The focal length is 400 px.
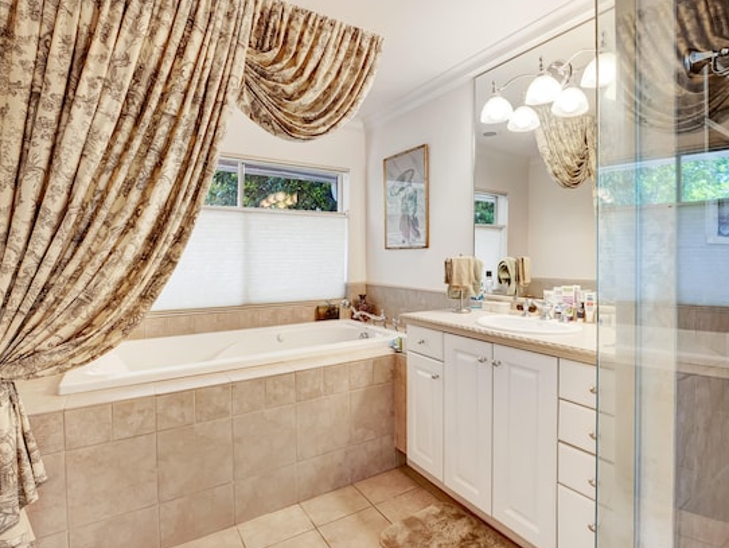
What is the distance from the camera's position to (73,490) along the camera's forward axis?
1.72 metres

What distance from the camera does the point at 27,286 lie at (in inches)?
49.9

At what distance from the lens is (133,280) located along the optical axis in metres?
1.42

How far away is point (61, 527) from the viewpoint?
1.70 meters

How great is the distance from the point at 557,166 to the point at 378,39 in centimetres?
113

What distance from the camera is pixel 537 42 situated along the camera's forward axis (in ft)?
6.91

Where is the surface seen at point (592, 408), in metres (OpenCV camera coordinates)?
(0.81, 0.48, 1.38)

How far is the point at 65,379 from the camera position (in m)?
1.85

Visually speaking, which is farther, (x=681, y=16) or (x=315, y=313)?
(x=315, y=313)

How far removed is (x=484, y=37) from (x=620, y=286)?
1.93m

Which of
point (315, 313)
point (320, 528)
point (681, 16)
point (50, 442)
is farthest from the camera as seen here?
point (315, 313)

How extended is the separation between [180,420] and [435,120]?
96.7 inches

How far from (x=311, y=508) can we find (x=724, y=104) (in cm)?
238

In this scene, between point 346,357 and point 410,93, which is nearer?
point 346,357

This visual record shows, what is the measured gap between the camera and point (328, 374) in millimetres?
2281

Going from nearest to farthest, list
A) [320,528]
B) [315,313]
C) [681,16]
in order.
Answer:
[681,16] → [320,528] → [315,313]

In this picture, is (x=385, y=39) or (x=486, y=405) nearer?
(x=486, y=405)

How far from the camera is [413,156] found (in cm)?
308

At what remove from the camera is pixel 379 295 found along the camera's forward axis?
11.5ft

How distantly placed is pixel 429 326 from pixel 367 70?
1313mm

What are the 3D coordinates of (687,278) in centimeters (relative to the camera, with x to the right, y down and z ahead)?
(77, 1, 90)

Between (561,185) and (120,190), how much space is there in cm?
199

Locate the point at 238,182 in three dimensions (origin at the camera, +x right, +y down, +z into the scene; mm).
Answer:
(-994, -736, 3237)
